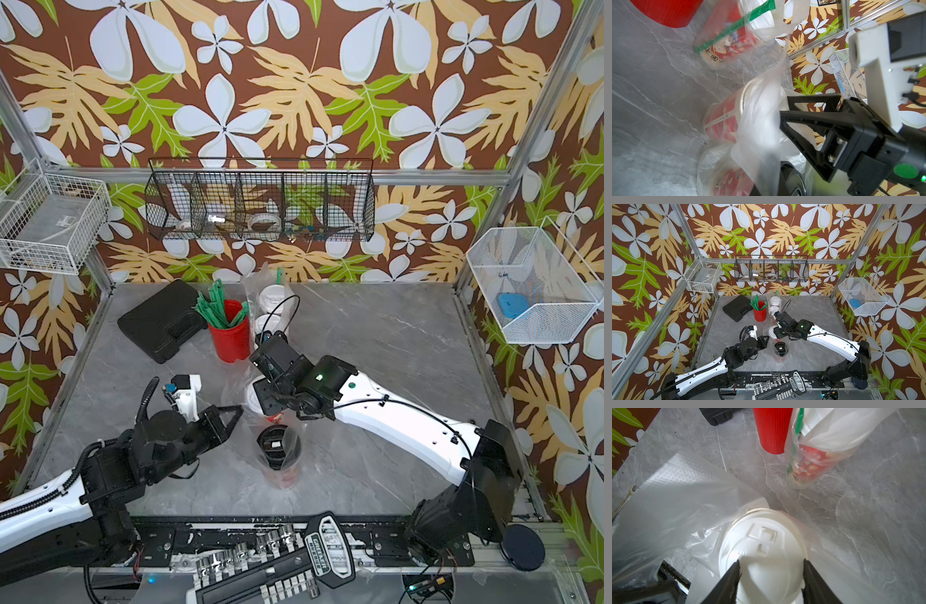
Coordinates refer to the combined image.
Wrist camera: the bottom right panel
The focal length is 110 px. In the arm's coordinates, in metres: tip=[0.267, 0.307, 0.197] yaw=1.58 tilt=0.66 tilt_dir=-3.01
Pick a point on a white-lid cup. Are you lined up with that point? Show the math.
White-lid cup: at (761, 542)
Where the gripper would land if lowered straight down: (769, 568)
Offset right in the image ≈ -0.006 m
Offset up in the image ≈ 0.021 m
Image right, in the arm's axes = (cos(yaw), sin(yaw)) = (cos(1.58), sin(1.58)) = (-0.009, 1.000)
Image up, in the arm's axes = (-sin(yaw), cos(yaw)) = (-1.000, -0.009)
Move = offset right · image right + offset up · image up = -0.006 · (-0.009, 1.000) + 0.021 · (-1.000, -0.009) = (-0.021, -0.006) m
Target = tip + move = (0.267, 0.307) + (-0.021, -0.006) = (0.246, 0.301) m
Length of the move = √((-0.021)² + (-0.006)²) = 0.022 m
Lined up (within 0.02 m)? 0.022 ≥ 0.02, so no
